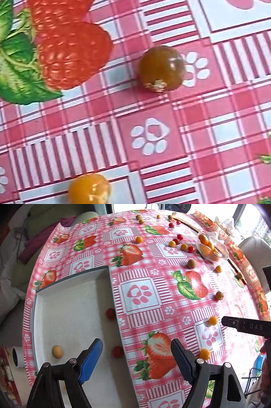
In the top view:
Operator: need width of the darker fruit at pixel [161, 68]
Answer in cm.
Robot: ~2.3 centimetres
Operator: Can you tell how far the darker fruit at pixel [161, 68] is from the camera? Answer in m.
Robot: ~0.135 metres
